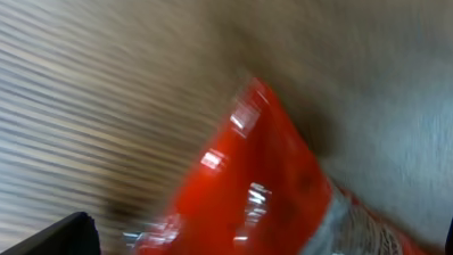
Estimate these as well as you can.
Which side of the fingers is the bag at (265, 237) on, and how far over (cm)? Just the number. Positive means right.
-0.1
In the gripper's own frame, where vertically is the bag compared with the gripper's line of pointing (cm)? Just the number. Positive means up.
-0.6
